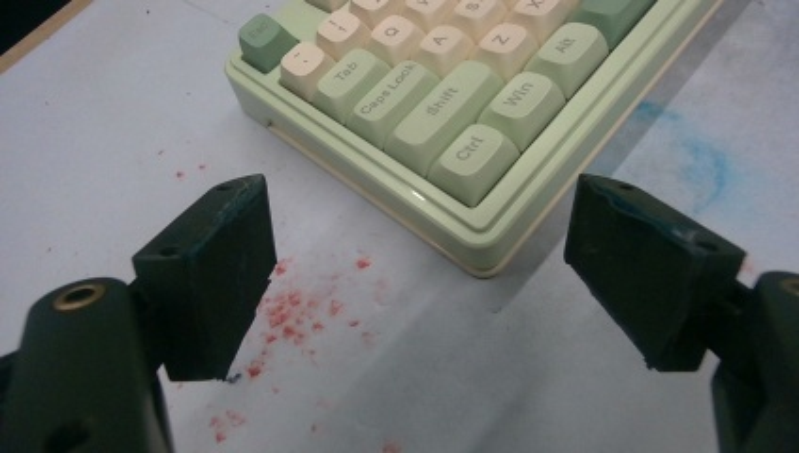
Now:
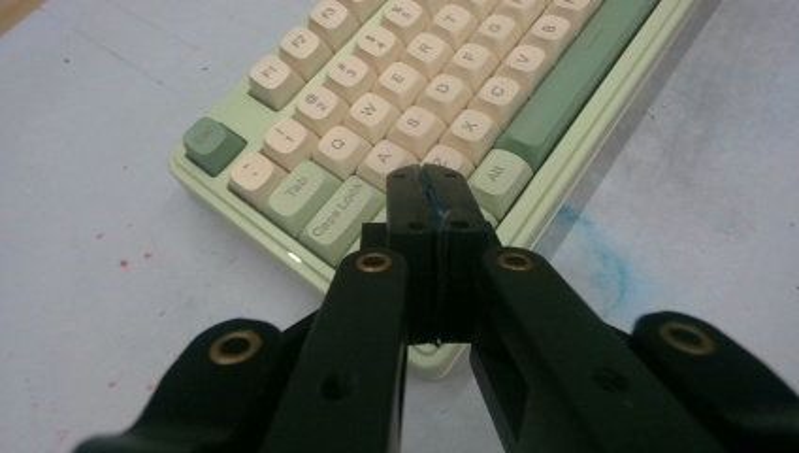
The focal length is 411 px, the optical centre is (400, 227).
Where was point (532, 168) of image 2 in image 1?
[608, 43]
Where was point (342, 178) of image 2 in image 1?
[392, 64]
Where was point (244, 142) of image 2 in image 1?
[297, 41]
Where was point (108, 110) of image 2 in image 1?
[178, 48]
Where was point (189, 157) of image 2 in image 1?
[244, 59]
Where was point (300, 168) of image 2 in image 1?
[351, 55]
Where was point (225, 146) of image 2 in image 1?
[278, 42]
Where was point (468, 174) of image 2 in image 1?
[531, 51]
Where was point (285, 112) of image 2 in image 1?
[339, 10]
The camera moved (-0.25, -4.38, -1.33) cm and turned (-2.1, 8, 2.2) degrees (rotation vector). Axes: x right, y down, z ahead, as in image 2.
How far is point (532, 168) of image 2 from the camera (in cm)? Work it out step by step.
In image 1: (608, 43)
Lens distortion: small
Without the rotation = (608, 43) rotated by (2.1, -8, -2.2) degrees = (536, 29)
Shift in y = 29 - 168 = -139 px
Pixels from centre = 29 - 227 = -198 px
Depth = (focal length * move down - pixels from centre * move ahead) / shift = (411 * (-4.38) - (-198) * (-1.33)) / (-139) = (-1800.18 - 263.34) / (-139) = -2063.52 / (-139) = 14.8 cm
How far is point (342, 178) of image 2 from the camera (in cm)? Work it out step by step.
In image 1: (392, 64)
Lens distortion: small
Without the rotation = (392, 64) rotated by (2.1, -8, -2.2) degrees = (327, 45)
Shift in y = 45 - 178 = -133 px
Pixels from centre = 45 - 227 = -182 px
Depth = (focal length * move down - pixels from centre * move ahead) / shift = (411 * (-4.38) - (-182) * (-1.33)) / (-133) = (-1800.18 - 242.06) / (-133) = -2042.24 / (-133) = 15.4 cm
